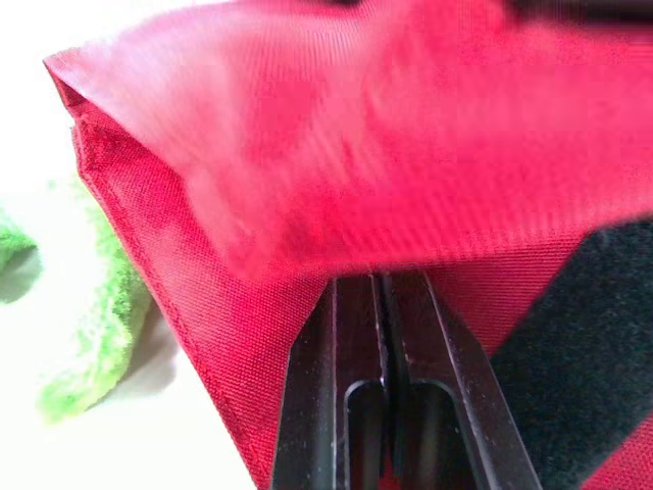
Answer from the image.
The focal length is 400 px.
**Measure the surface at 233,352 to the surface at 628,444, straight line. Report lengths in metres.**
They're about 0.079 metres apart.

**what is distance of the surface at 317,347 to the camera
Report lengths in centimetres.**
The depth is 6.4 centimetres.

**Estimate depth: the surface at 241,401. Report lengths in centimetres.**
I'd estimate 8.4 centimetres.

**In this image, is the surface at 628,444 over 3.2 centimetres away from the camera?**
yes

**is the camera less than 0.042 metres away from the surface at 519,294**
no

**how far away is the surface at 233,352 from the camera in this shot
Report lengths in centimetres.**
Its depth is about 8.8 centimetres.

